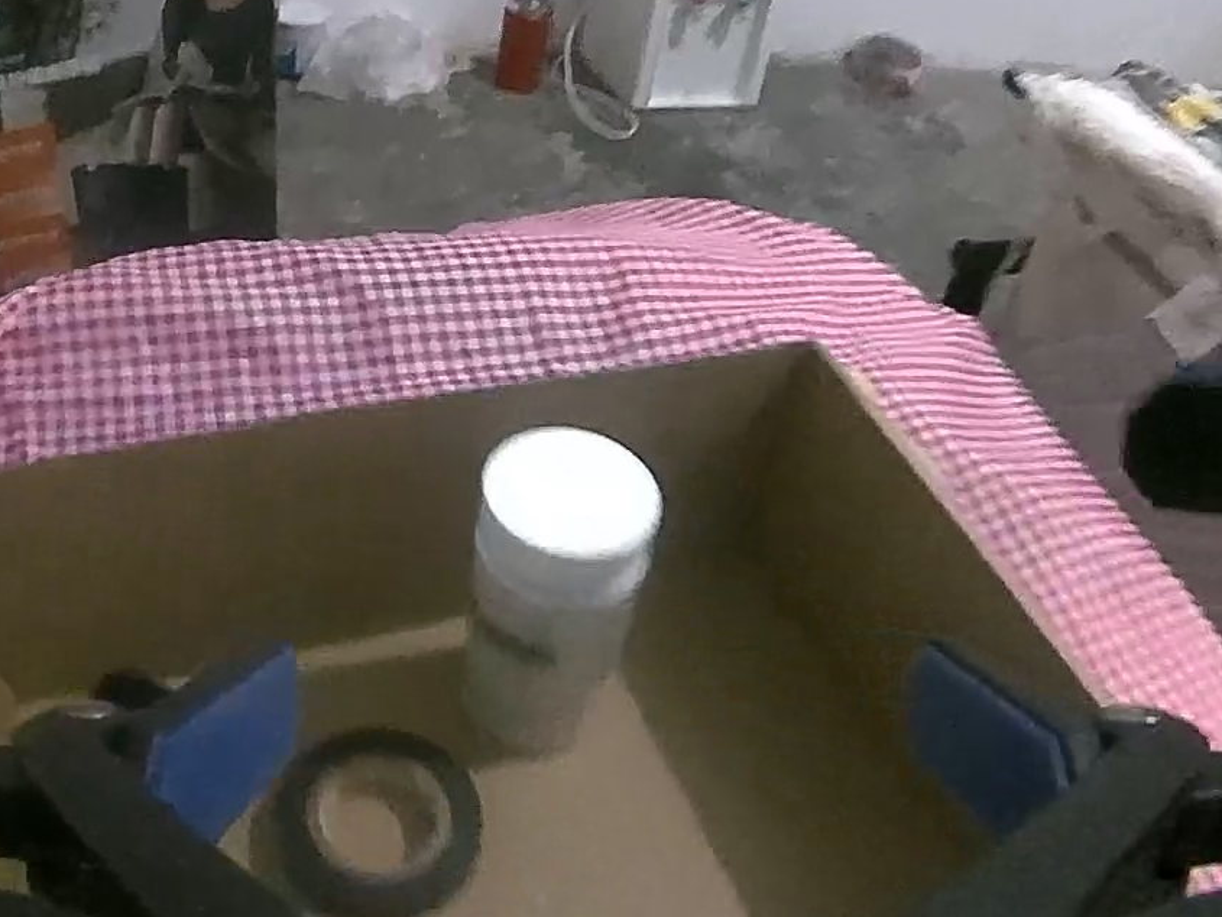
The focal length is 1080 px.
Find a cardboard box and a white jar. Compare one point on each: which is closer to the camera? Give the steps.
Cardboard box: pixel (900, 485), depth: about 34.4 cm
White jar: pixel (560, 603), depth: about 30.6 cm
Comparison: 30.6 < 34.4
Closer: white jar
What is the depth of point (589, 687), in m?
0.341
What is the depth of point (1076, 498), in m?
0.503
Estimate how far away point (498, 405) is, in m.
0.338
